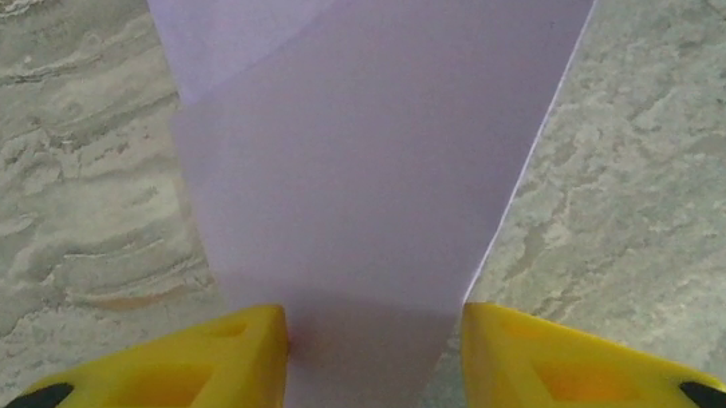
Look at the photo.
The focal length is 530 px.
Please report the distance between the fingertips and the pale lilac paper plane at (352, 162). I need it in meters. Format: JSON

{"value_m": 0.035}

